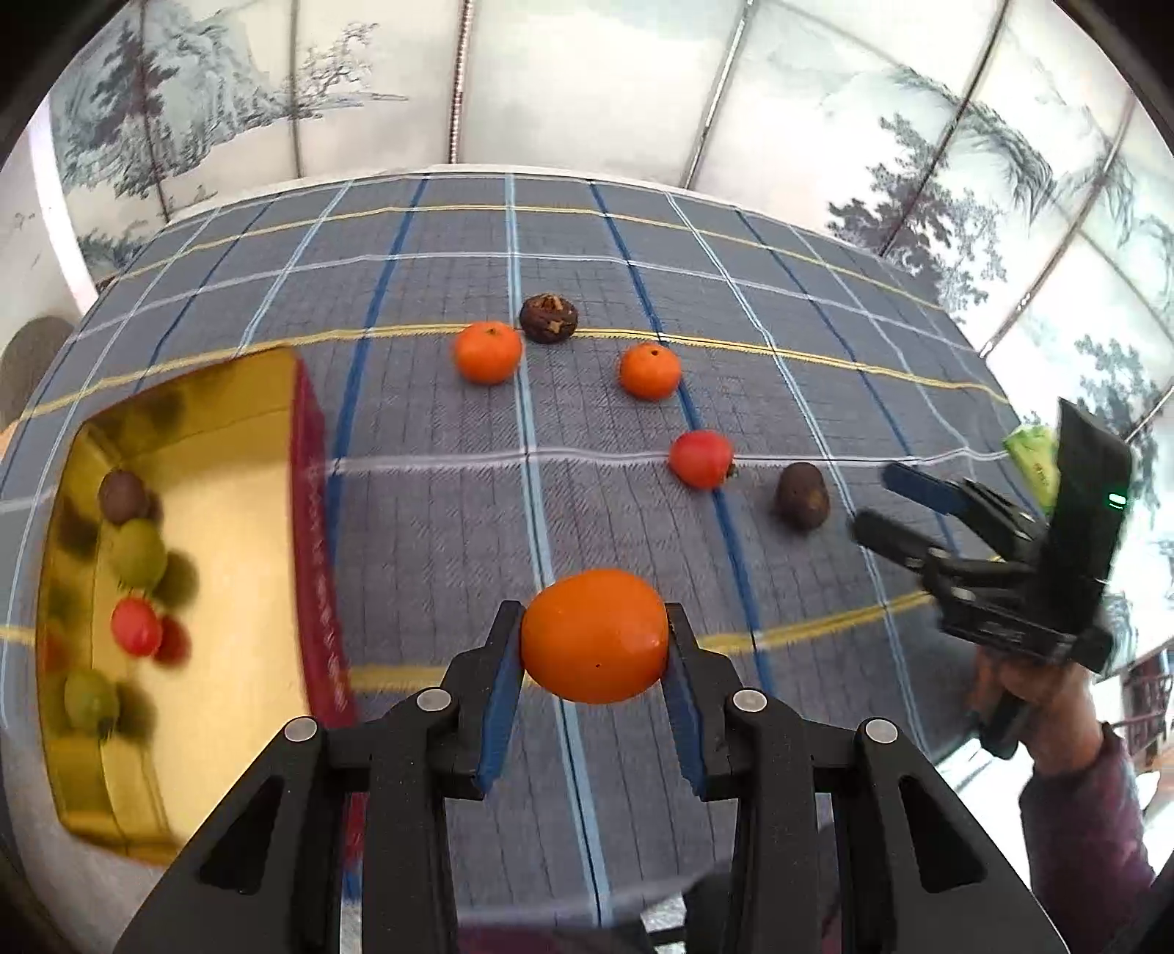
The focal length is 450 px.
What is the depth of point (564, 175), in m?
0.475
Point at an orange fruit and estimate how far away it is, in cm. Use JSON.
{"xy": [596, 627], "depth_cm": 9.7}
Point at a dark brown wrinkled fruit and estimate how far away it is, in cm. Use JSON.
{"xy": [548, 319], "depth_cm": 27.2}
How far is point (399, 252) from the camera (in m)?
0.323
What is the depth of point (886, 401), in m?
0.343
